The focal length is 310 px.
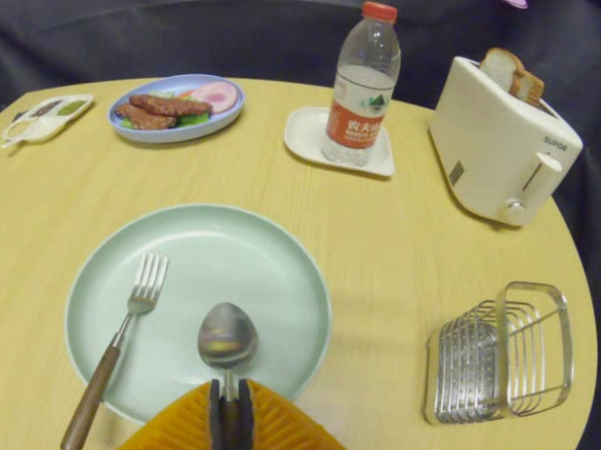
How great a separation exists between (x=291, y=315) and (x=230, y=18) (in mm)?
644

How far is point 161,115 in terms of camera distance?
37.2cm

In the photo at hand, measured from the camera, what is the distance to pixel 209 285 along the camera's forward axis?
239mm

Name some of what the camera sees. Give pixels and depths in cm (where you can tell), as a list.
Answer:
- pale green plate (274, 251): 25.8 cm
- fork (116, 349): 16.9 cm
- spoon (227, 341)
- wire cutlery holder (503, 354)

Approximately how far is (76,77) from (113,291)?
73.5 centimetres

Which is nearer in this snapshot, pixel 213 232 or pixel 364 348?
pixel 364 348

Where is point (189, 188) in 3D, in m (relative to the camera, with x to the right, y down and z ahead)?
(-0.116, -0.046, 0.319)

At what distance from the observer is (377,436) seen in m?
0.178

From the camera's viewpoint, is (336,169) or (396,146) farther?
(396,146)

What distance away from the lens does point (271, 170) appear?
14.04 inches

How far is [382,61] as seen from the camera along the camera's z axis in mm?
252

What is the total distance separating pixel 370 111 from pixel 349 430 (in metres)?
0.328

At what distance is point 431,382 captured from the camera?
19.8cm

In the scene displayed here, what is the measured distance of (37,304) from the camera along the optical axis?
7.71 inches

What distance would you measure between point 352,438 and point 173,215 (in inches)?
10.14

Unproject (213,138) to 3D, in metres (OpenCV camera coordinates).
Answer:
(-0.109, -0.132, 0.388)

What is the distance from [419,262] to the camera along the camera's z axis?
29.6cm

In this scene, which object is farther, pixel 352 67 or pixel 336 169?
pixel 336 169
